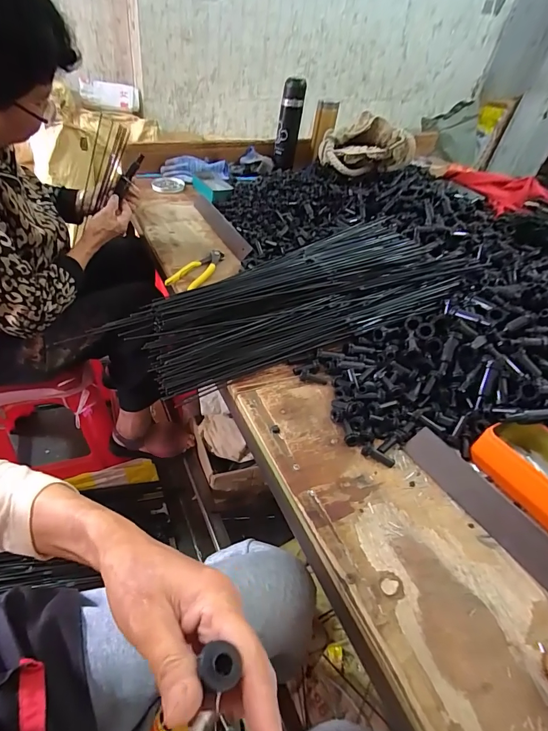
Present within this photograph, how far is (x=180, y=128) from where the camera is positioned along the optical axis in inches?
97.89

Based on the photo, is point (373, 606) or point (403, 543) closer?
point (373, 606)

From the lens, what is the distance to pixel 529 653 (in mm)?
346

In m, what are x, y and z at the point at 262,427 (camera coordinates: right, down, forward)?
(-0.021, 0.083, 0.483)

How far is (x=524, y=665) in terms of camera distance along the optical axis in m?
0.339

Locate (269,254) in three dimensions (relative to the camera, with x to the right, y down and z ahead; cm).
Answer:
(-2.1, -22.0, 80.0)

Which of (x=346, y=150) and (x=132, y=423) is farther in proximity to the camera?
(x=346, y=150)

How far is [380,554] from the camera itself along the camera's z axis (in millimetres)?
387

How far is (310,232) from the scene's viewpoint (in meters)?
0.872

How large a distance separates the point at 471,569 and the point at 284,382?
0.298 m

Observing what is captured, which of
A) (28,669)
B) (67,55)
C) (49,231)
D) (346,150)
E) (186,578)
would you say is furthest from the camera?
(346,150)

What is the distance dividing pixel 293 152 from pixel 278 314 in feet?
2.625

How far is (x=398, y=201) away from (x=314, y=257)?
0.415 m

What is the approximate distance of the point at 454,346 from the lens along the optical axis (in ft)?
1.891

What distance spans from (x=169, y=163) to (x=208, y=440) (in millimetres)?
807

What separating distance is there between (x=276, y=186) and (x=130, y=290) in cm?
44.9

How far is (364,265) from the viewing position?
724mm

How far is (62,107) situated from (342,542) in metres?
2.252

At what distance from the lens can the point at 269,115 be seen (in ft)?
8.050

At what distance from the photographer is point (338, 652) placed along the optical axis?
0.907 m

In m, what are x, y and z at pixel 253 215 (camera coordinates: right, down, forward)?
(-0.061, -0.346, 0.920)

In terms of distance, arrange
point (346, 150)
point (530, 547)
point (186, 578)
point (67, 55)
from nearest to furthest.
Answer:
point (186, 578), point (530, 547), point (67, 55), point (346, 150)

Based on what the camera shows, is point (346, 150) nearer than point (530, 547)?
No
